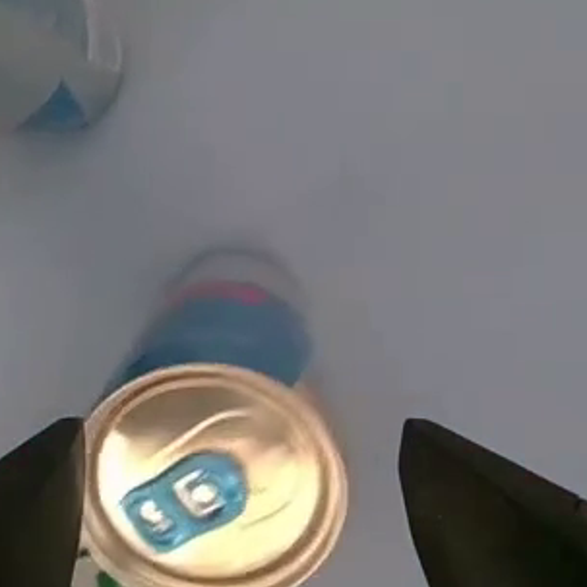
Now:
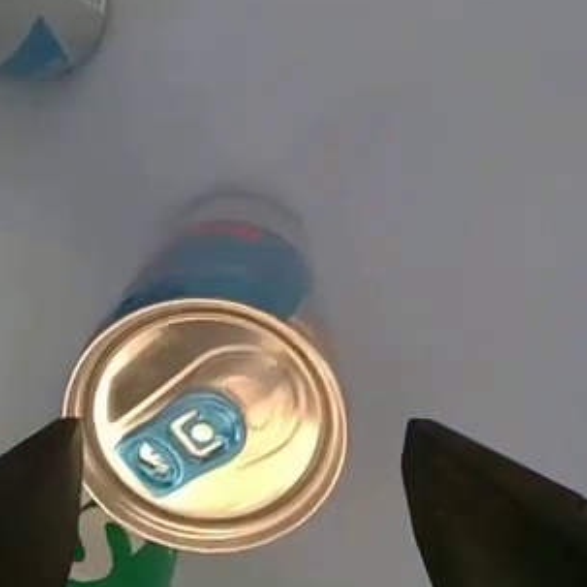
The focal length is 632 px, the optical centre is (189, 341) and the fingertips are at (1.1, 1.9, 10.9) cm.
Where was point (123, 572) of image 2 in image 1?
out of view
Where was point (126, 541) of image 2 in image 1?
out of view
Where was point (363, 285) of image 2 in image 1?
[361, 348]
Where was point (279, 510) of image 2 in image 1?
[279, 569]
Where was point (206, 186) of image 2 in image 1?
[208, 242]
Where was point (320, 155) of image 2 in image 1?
[320, 219]
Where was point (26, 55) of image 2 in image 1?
[45, 112]
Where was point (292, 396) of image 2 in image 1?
[293, 461]
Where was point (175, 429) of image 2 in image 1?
[177, 489]
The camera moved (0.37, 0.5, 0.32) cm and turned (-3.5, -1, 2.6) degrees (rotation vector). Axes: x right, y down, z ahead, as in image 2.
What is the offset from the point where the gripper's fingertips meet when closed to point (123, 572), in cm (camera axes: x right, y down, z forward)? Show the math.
In image 1: out of view, so can't triangulate
Depth ≈ 18.1 cm
Right of the camera = (x - centre x) × depth / focal length = (123 - 189) × 18.1 / 632 = -1.9 cm
Down from the camera = (y - centre y) × depth / focal length = (572 - 341) × 18.1 / 632 = 6.6 cm
Offset = (right, down, depth) - fingertips = (-1.9, 6.6, 18.1) - (1.1, 1.9, 10.9) = (-3.0, 4.7, 7.2) cm
Is that point where the fingertips would close? no
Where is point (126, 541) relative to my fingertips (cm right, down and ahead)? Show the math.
In image 1: out of view, so can't triangulate
Depth ≈ 19.3 cm
Right of the camera = (x - centre x) × depth / focal length = (126 - 189) × 19.3 / 632 = -1.9 cm
Down from the camera = (y - centre y) × depth / focal length = (541 - 341) × 19.3 / 632 = 6.1 cm
Offset = (right, down, depth) - fingertips = (-1.9, 6.1, 19.3) - (1.1, 1.9, 10.9) = (-3.0, 4.2, 8.4) cm
Is that point where the fingertips would close? no
